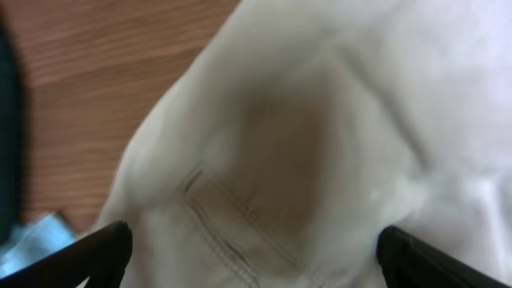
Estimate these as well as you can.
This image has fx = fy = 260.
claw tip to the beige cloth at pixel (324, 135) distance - 4.7 cm
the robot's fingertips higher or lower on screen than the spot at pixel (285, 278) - higher
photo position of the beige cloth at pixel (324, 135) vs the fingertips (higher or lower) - higher
